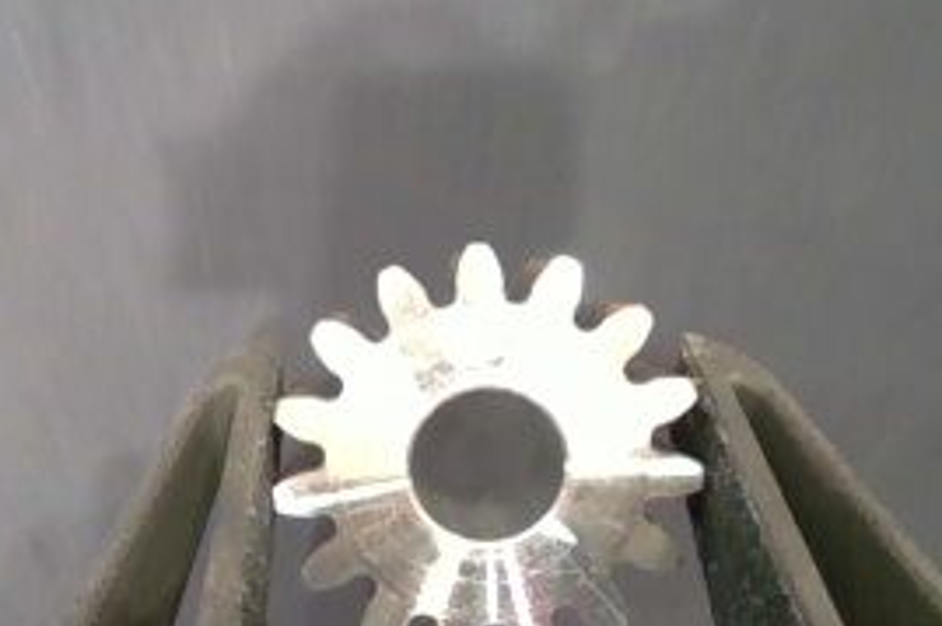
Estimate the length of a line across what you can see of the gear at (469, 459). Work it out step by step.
Physical size ≈ 3.4 cm
Edge pixels: (327, 459), (691, 459)
Size in pixels = 691 − 327 = 364 px
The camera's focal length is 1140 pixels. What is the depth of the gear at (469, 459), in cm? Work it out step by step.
Distance = focal length × physical size ÷ size in pixels = 1140 × 3.4 ÷ 364 = 10.6 cm
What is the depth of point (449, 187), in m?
0.171
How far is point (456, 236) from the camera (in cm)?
17.2
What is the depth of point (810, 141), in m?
0.167
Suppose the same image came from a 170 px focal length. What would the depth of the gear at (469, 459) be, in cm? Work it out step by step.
Distance = focal length × physical size ÷ size in pixels = 170 × 3.4 ÷ 364 = 1.6 cm
